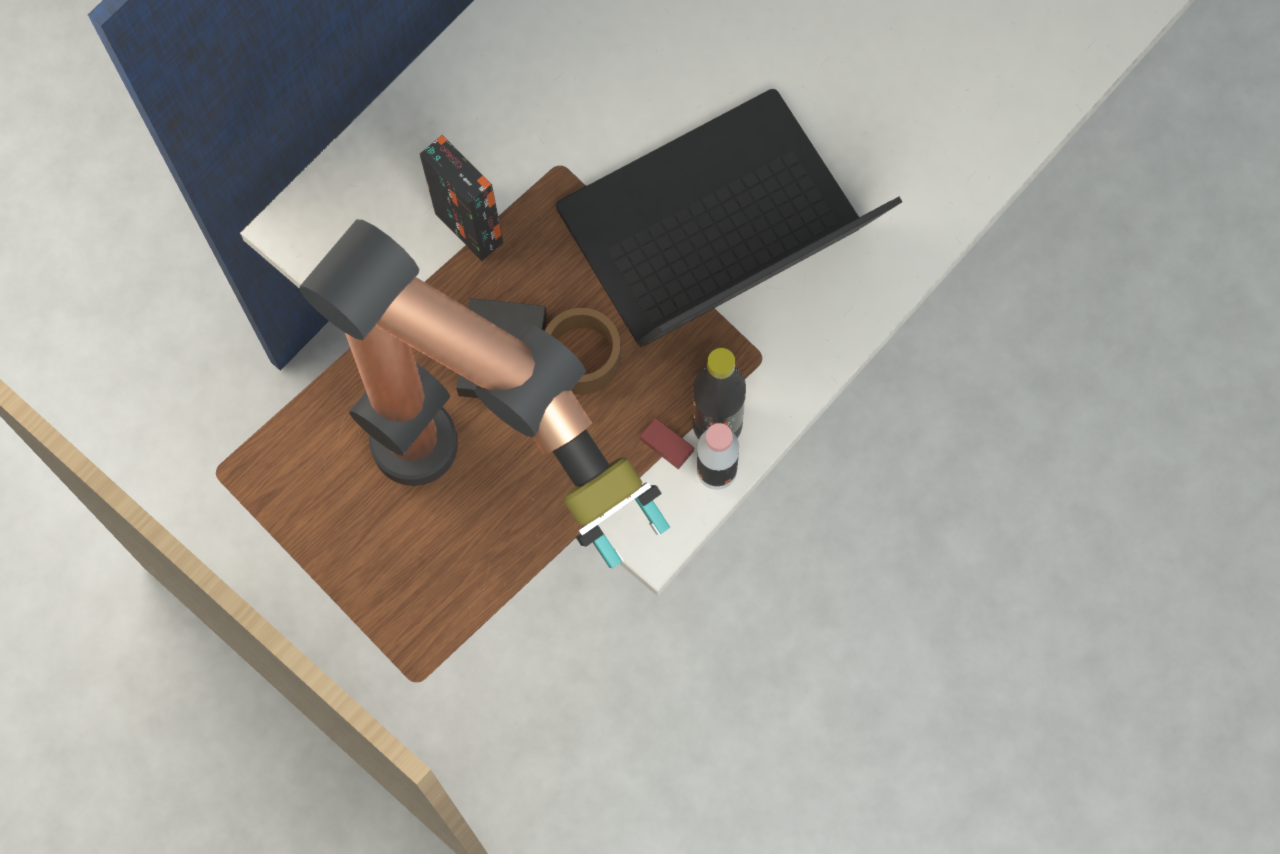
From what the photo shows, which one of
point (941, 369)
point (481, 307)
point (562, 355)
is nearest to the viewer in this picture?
point (562, 355)

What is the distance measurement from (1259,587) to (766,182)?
1058 mm

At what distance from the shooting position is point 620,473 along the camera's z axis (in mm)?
2305

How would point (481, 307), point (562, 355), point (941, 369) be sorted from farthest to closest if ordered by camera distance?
1. point (941, 369)
2. point (481, 307)
3. point (562, 355)

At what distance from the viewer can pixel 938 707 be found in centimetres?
324.6

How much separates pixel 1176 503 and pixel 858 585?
489 millimetres

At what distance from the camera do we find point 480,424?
2.697 metres

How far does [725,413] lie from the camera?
8.393 feet

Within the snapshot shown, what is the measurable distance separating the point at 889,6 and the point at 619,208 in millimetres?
441

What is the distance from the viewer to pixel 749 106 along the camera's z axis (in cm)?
280.3

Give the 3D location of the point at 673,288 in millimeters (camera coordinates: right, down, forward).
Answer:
(41, -168, 2732)

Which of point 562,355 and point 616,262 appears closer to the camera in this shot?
point 562,355

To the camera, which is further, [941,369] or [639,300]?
[941,369]

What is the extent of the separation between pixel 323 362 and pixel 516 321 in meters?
0.789

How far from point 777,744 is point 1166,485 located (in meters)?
0.698

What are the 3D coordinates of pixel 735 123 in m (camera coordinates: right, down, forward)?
(0.119, -0.377, 2.796)

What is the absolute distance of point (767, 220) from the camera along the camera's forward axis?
2757 mm

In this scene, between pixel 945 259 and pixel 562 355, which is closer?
pixel 562 355

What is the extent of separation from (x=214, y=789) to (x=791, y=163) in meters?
1.243

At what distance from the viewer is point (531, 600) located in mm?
3302

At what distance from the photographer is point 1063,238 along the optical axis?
345.8 centimetres

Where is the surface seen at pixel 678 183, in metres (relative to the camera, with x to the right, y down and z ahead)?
(0.047, -0.300, 2.773)

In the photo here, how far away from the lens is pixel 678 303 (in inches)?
107.31
